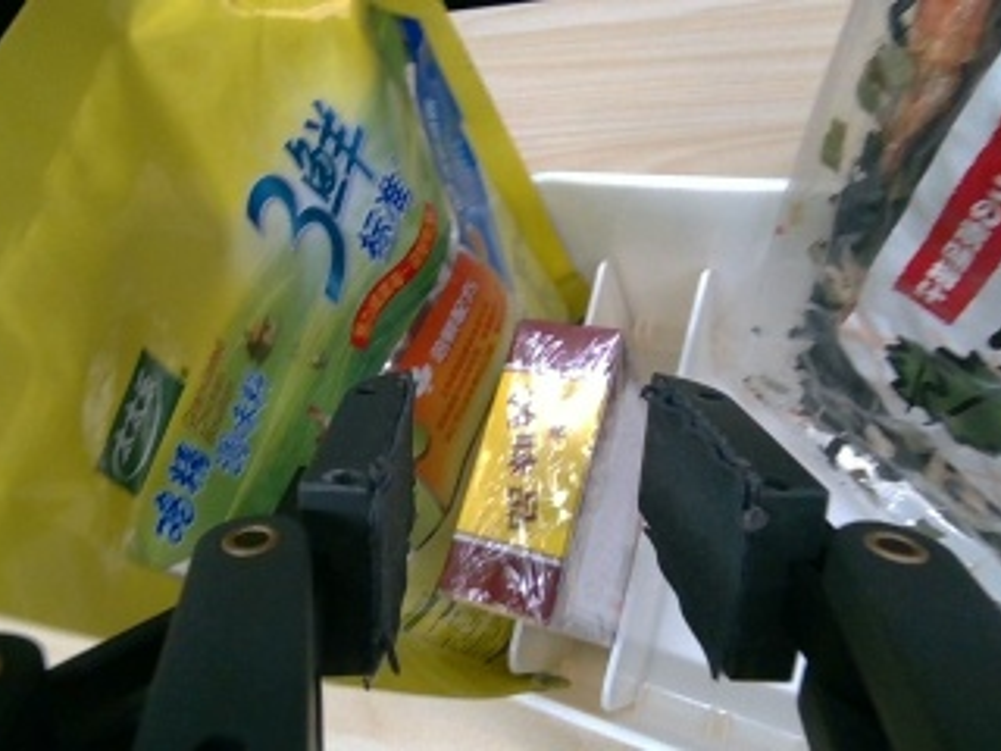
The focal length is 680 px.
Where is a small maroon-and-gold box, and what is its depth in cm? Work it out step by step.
Pixel: (536, 470)
Endpoints: (492, 608), (570, 327)
Size in pixels = √((570 - 492)² + (608 - 327)²) = 292 px
Physical size ≈ 5.7 cm
Depth = focal length · physical size / size in pixels = 680 · 5.7 / 292 = 13.3 cm
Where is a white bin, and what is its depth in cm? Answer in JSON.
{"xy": [674, 236], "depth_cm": 19.8}
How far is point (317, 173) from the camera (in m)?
0.109
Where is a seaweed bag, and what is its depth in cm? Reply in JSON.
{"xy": [990, 283], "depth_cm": 12.2}
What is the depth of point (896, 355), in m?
0.154
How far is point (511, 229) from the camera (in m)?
0.179
